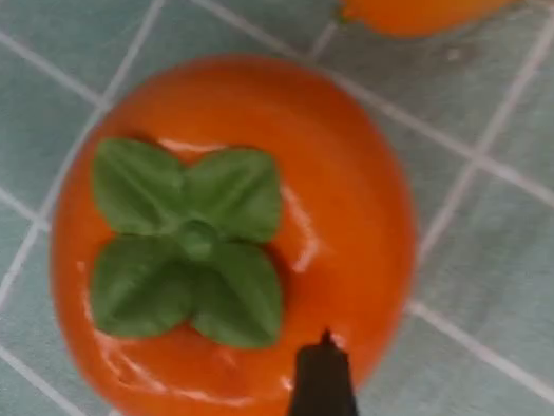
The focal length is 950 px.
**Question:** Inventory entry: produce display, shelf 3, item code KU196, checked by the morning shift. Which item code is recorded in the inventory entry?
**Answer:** The recorded item code is KU196.

**Question:** From the camera, how far is the persimmon at pixel column 233, row 247? A rough figure will do.
**Answer:** approximately 0.20 metres

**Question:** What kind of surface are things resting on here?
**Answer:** They are on a grey-green tiled surface with pale grout lines.

**Question:** What's the depth to point column 239, row 347? A rough figure will do.
**Answer:** approximately 0.19 metres

**Question:** In terms of distance to the camera, which is greater: point column 341, row 248 or point column 503, row 124?
**Answer:** point column 503, row 124

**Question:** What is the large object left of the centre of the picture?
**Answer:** It is a persimmon, or a model of one.

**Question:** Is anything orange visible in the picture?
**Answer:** Yes, there is something orange in the picture.

